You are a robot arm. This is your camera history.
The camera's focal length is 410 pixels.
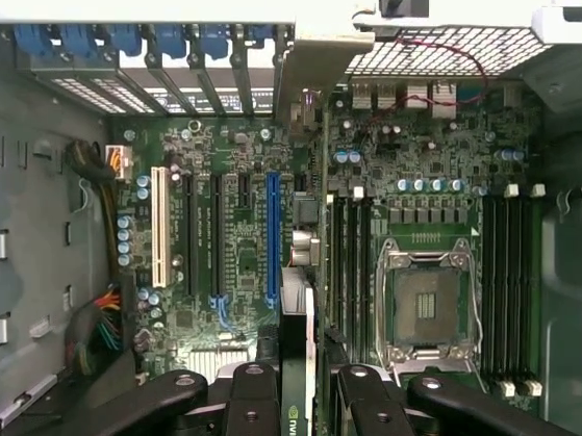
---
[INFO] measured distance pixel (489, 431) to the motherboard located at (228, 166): 24.8 centimeters
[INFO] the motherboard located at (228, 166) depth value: 30.3 centimeters
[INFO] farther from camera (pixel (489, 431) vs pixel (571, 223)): pixel (571, 223)
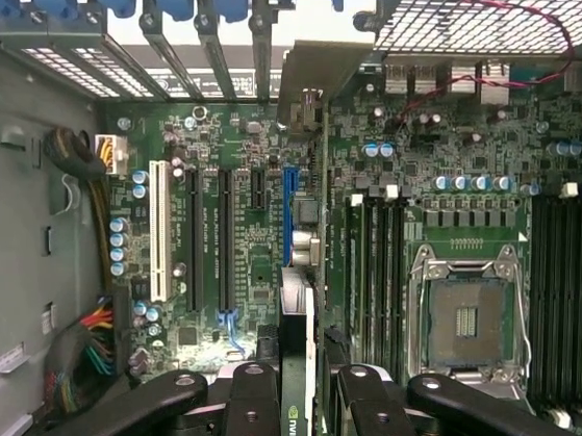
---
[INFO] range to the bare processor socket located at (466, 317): 27.2 centimeters
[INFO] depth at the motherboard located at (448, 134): 26.7 centimeters
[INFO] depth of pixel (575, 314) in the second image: 27.7 centimeters
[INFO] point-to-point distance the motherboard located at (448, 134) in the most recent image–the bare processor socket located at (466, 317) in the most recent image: 12.1 centimeters
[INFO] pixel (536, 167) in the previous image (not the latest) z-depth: 31.6 centimeters
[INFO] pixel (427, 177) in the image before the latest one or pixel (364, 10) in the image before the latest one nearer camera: pixel (364, 10) in the image before the latest one
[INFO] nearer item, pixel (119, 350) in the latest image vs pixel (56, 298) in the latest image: pixel (56, 298) in the latest image
